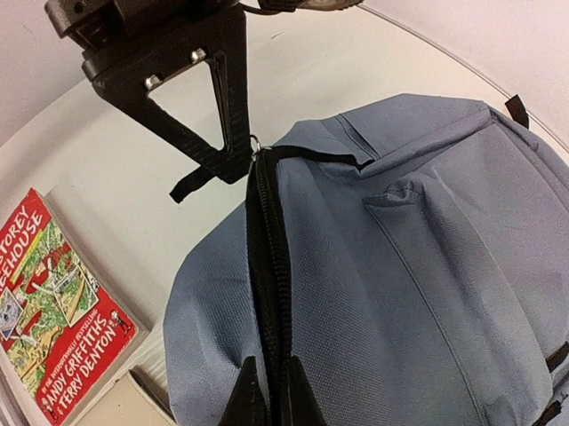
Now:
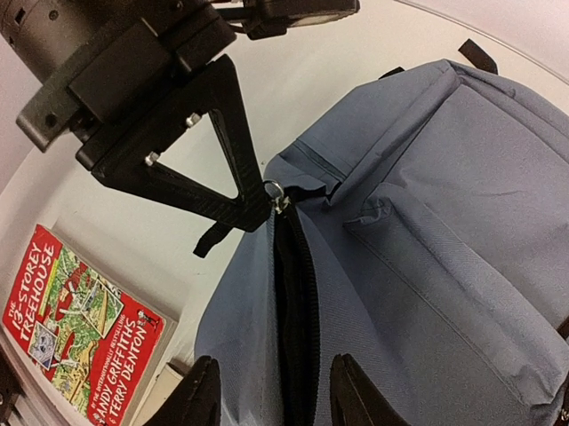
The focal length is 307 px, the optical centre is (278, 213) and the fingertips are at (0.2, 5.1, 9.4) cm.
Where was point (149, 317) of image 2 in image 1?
[122, 320]
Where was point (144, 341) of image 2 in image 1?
[111, 343]
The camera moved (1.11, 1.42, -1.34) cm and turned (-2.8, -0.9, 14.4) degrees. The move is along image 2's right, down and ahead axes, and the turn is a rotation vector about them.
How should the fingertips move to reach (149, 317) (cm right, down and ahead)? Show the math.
Same point in image 1: (122, 320)
Lens distortion: too large to triangulate
Estimated depth ≈ 21.9 cm
Right of the camera ≈ -10.2 cm
Down from the camera ≈ 8.2 cm
Offset = (right, down, depth) − fingertips = (-10.2, 8.2, 21.9) − (0.2, 5.1, 9.4) = (-10.4, 3.1, 12.5) cm
Between the fingers? no
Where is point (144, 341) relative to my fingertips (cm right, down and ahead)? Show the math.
Same point in image 1: (111, 343)
Lens distortion: too large to triangulate
Estimated depth ≈ 21.4 cm
Right of the camera ≈ -10.6 cm
Down from the camera ≈ 10.2 cm
Offset = (right, down, depth) − fingertips = (-10.6, 10.2, 21.4) − (0.2, 5.1, 9.4) = (-10.8, 5.1, 12.0) cm
Between the fingers? no
